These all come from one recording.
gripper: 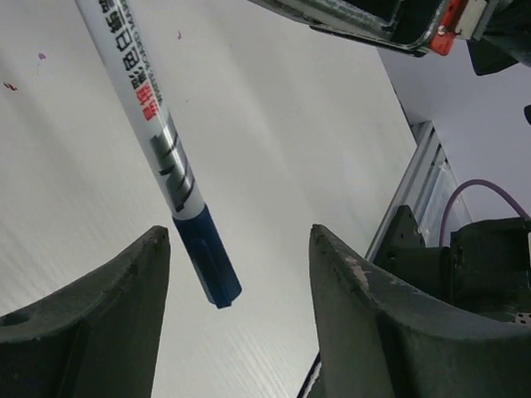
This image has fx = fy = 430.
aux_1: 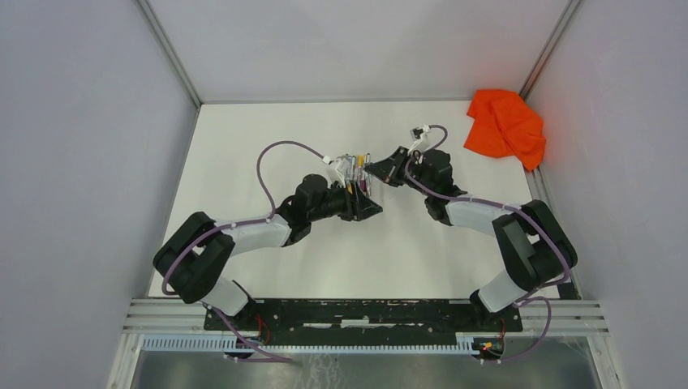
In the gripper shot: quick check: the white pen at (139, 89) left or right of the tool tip Left
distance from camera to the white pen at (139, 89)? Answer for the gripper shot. ~9.8 cm
